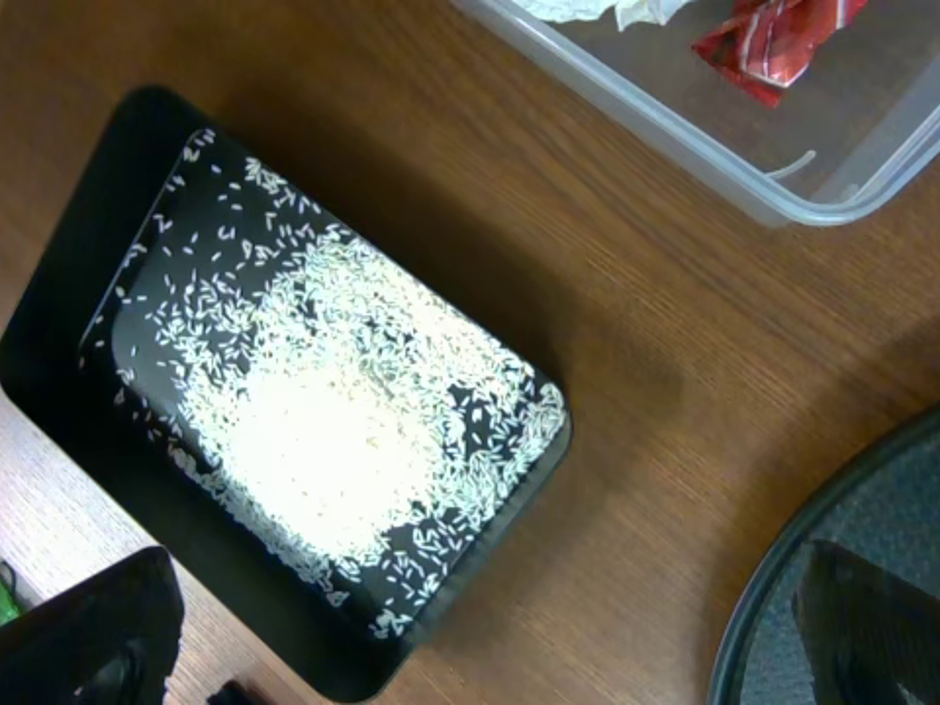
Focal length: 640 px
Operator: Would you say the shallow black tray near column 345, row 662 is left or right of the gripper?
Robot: left
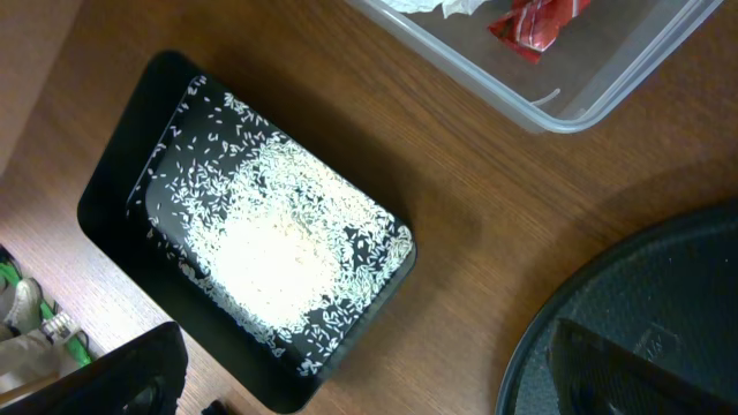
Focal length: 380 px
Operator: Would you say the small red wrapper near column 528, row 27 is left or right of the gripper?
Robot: right
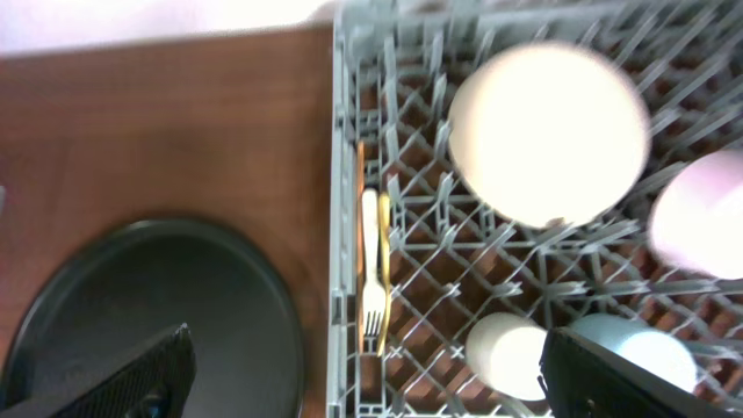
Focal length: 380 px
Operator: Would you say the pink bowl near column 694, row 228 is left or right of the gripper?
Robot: right
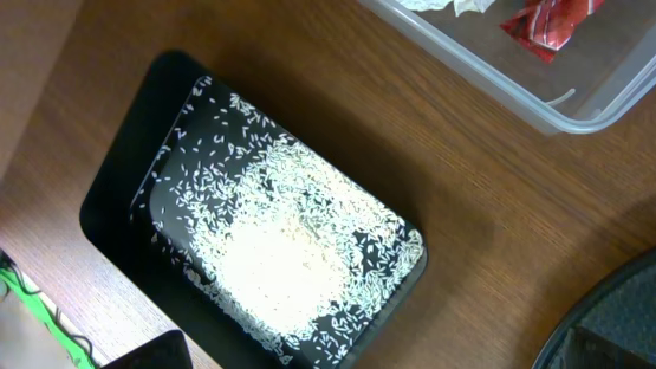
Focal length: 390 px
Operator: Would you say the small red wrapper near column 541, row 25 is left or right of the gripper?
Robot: right
